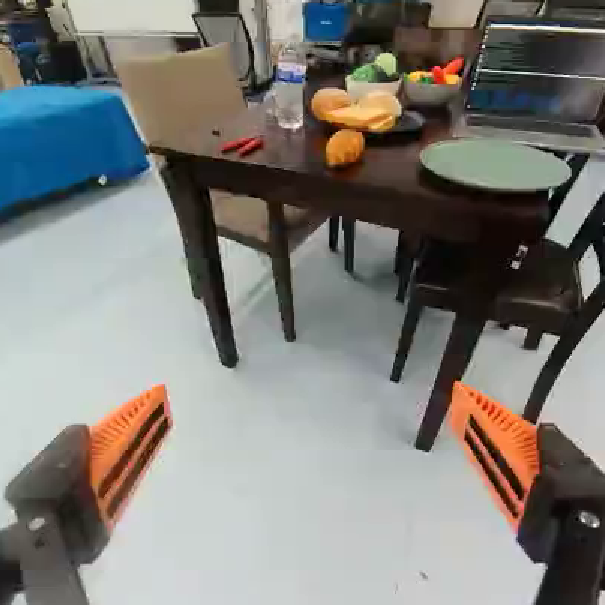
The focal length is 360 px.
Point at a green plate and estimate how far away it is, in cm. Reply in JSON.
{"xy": [491, 164], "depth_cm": 63.5}
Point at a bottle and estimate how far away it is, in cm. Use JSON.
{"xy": [290, 65], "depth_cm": 76.6}
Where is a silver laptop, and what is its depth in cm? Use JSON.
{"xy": [544, 69], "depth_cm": 79.8}
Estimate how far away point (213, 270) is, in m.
0.94
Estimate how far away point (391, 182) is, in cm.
59.5
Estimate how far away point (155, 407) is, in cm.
16.4
